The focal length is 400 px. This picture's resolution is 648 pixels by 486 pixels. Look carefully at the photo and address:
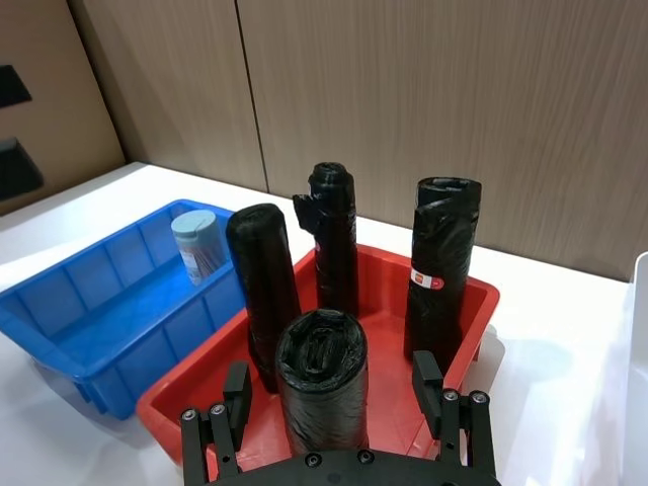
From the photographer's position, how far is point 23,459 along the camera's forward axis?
1.031 feet

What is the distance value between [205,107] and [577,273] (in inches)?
23.09

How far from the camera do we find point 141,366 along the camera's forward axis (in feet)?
1.070

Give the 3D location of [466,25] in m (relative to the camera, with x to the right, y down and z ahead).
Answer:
(0.143, -0.216, 0.392)

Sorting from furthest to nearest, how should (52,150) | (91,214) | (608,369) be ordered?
(52,150), (91,214), (608,369)

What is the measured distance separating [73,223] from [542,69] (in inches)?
26.77

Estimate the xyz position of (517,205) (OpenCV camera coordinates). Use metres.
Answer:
(0.224, -0.044, 0.454)

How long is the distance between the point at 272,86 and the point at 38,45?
1.445 feet

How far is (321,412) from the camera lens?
0.161 m

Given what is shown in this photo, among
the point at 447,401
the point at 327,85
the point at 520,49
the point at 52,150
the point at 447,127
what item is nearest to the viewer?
the point at 447,401

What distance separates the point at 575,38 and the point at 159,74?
60.6 cm

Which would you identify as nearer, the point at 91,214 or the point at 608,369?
the point at 608,369

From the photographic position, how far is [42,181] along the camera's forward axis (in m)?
0.149

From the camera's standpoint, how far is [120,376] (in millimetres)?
312

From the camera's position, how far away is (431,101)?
44.9 cm

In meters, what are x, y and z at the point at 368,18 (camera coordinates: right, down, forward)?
(0.051, -0.251, 0.441)

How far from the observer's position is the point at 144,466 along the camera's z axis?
0.990ft

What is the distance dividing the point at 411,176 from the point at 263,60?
25.9 centimetres

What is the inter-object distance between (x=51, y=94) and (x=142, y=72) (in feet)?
0.560

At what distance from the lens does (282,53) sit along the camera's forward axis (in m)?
0.524

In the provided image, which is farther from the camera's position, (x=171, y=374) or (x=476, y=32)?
(x=476, y=32)

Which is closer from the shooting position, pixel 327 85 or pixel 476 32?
pixel 476 32

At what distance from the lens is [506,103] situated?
40.7 centimetres
